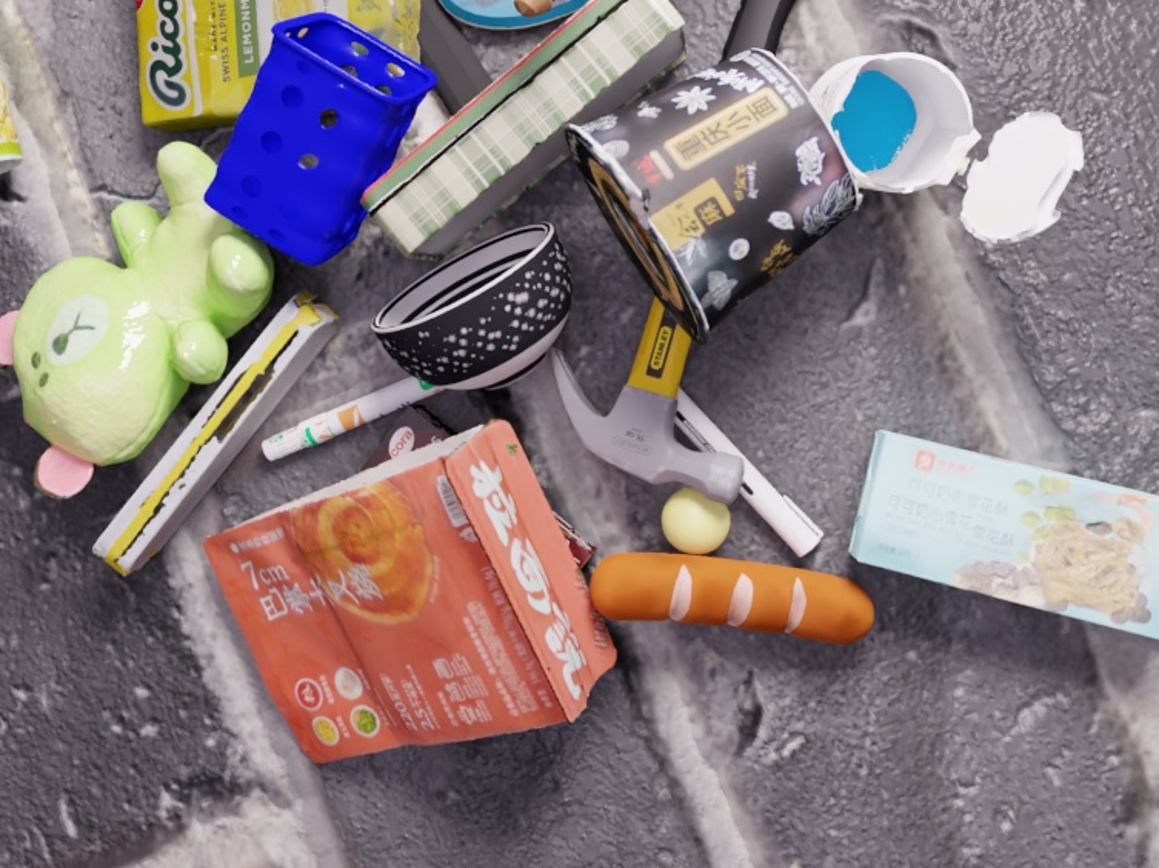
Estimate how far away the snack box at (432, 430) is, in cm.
86.0
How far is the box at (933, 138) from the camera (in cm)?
76.0
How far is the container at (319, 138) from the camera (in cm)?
81.3
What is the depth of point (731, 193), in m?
0.700
